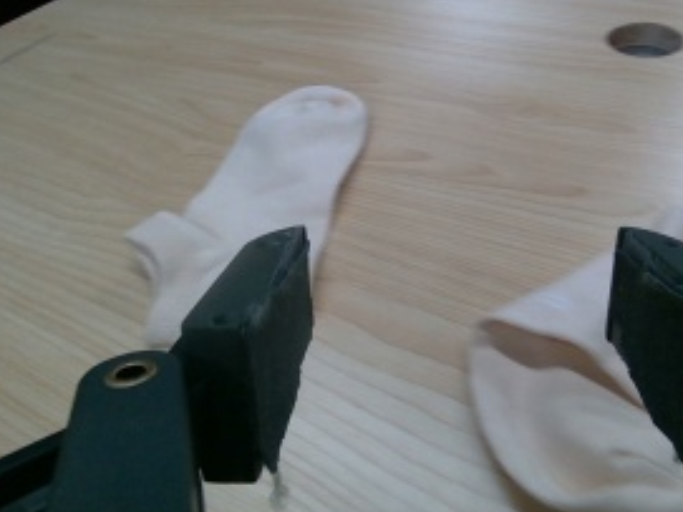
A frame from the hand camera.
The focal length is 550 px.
**Question:** what depth is the spot at pixel [296, 437] at
A. 201 mm
B. 93 mm
**Answer:** A.

**Question:** How far off is the spot at pixel [286, 240] from whoever took this picture?
A. 199 mm
B. 96 mm
**Answer:** B.

**Question:** Tell me the distance from the camera to the spot at pixel [278, 112].
A. 52 mm
B. 354 mm
C. 98 mm
D. 186 mm
**Answer:** B.

**Question:** Which one is more distant from the lens: the spot at pixel [583, 377] or the spot at pixel [321, 344]?
A. the spot at pixel [321, 344]
B. the spot at pixel [583, 377]
**Answer:** A.

**Question:** Along the viewing direction, how far away is the spot at pixel [447, 142]?
A. 164 mm
B. 300 mm
C. 550 mm
**Answer:** B.

**Question:** What's the depth to the spot at pixel [273, 308]?
A. 124 mm
B. 196 mm
C. 49 mm
D. 78 mm
**Answer:** D.

**Question:** Estimate the distance that separates the spot at pixel [447, 142] and the spot at pixel [286, 240].
A. 223 mm
B. 370 mm
**Answer:** A.

